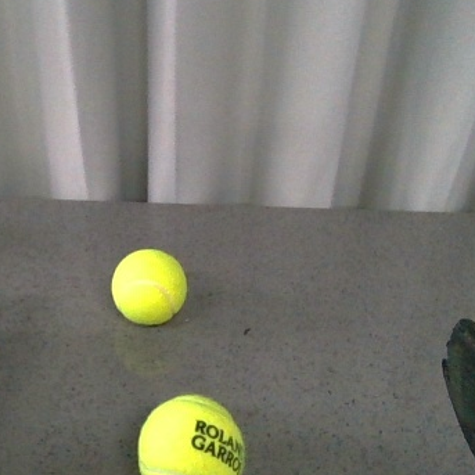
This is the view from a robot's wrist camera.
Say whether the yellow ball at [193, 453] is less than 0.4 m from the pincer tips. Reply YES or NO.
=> YES
